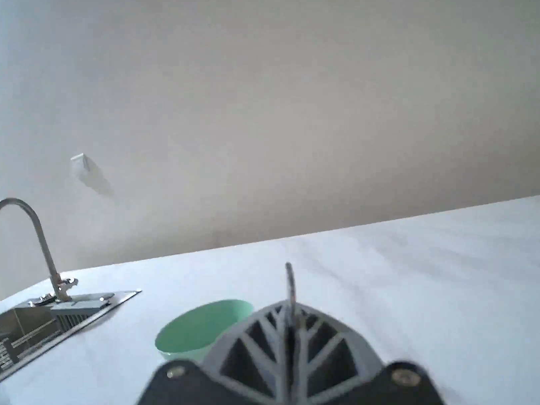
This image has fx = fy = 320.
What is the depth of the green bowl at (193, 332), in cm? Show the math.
Actual span ≈ 10.4 cm
Edges: (163, 355), (234, 299)
Apparent span = √((234 − 163)² + (355 − 299)²) = 90 px
Distance from the camera = focal length × actual span / apparent span = 320 × 10.4 / 90 = 37.0 cm
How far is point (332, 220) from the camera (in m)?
0.938
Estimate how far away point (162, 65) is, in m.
0.959
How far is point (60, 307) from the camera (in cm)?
71.7
